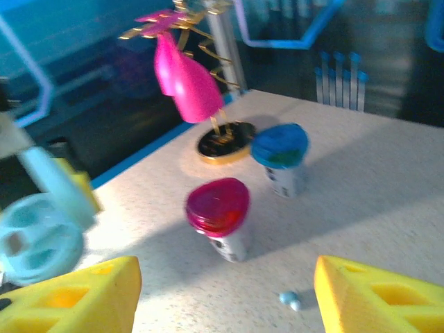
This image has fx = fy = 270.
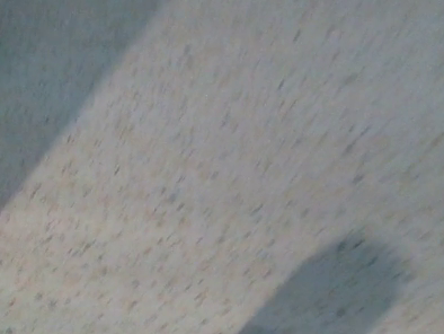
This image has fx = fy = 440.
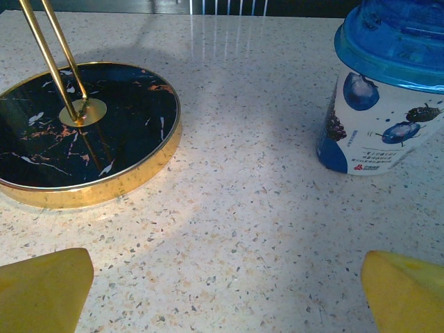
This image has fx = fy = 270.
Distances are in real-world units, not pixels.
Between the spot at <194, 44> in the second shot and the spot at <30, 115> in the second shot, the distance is 0.129 meters.
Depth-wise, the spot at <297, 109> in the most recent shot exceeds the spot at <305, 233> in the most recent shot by 0.085 meters.
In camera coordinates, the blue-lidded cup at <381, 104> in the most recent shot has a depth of 0.152 meters.
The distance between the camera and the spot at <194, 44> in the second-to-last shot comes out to 0.300 meters.
